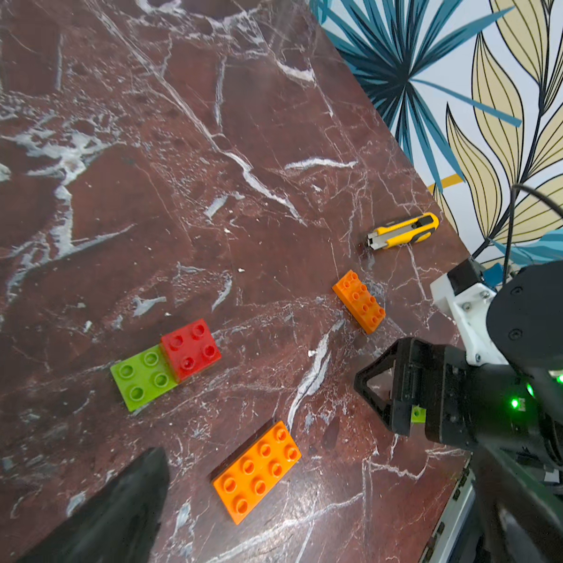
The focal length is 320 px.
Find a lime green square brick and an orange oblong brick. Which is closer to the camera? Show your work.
Lime green square brick: at (143, 376), depth ≈ 22.1 cm
Orange oblong brick: at (365, 309), depth ≈ 34.6 cm
Comparison: 22.1 < 34.6
Answer: lime green square brick
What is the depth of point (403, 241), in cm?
43.1
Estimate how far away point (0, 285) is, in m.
0.208
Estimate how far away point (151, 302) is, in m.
0.252
